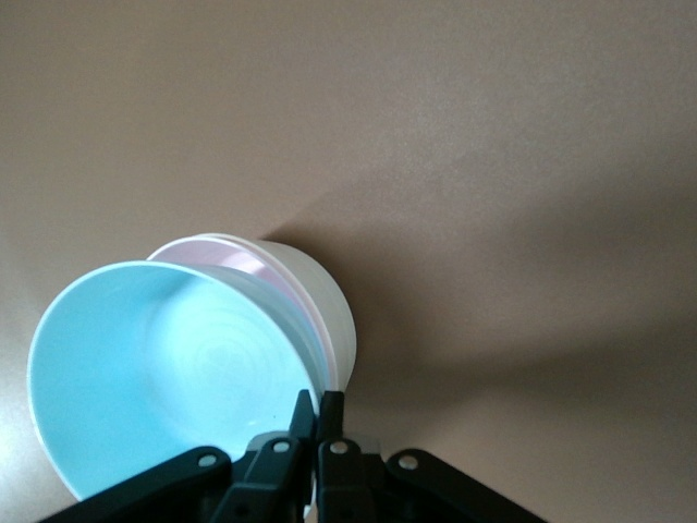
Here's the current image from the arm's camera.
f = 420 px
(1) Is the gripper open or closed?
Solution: Closed, or nearly so
(2) What is the distance between the blue bowl near (163, 371) and the spot at pixel (68, 186), measured point to point? Reply in plain English.
Solution: Best guess: 20.5 cm.
(3) the spot at pixel (207, 272) vs the spot at pixel (533, 470), which is further away
Reply in plain English.
Solution: Looks like the spot at pixel (533, 470).
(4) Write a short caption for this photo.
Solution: Robot gripper at a stack of pastel cups
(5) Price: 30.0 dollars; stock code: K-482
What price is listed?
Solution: 30.0 dollars
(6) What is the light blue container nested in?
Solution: The light blue container is nested inside a pale pinkish one.
